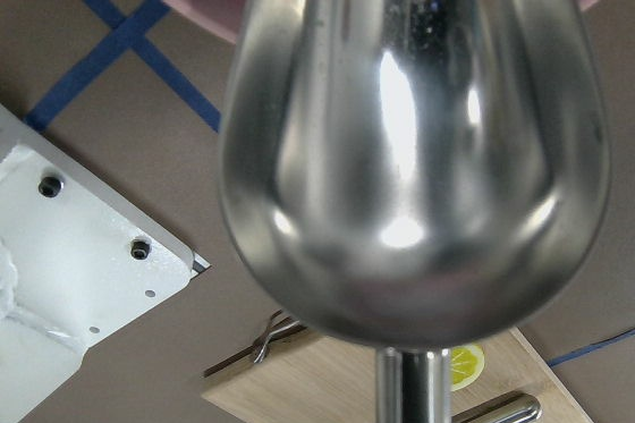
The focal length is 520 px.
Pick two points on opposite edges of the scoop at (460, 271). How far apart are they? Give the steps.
Actual size ≈ 6.3 cm
Endpoints: (252, 271), (574, 271)
Apparent size = 574 − 252 = 322 px
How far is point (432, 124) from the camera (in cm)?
8.3
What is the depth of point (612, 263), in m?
0.376
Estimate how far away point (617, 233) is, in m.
0.356
